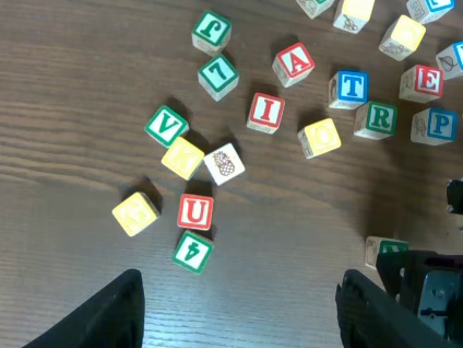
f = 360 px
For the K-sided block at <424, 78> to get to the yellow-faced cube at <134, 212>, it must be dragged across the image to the left.
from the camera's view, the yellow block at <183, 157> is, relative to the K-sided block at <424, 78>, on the left.
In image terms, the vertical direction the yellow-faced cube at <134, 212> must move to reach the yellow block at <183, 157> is up.
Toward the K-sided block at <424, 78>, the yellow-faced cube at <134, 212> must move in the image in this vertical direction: up.
